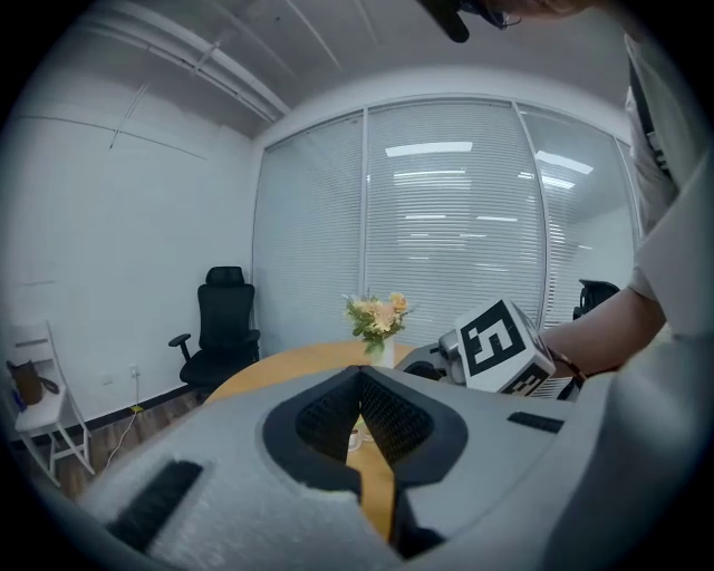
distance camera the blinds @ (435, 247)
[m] Close to 0.892 metres.
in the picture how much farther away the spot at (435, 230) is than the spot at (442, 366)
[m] 0.706 metres behind.
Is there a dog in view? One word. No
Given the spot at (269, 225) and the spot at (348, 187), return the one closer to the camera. The spot at (348, 187) is nearer.
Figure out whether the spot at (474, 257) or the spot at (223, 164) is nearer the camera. The spot at (474, 257) is nearer.
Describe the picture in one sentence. A fisheye view past a gripper's dark jaws shows a round wooden table with a vase of flowers, a black office chair, a white folding chair, glass panels with blinds, and a person at the right beside a cube with black-and-white markers.
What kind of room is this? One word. Office
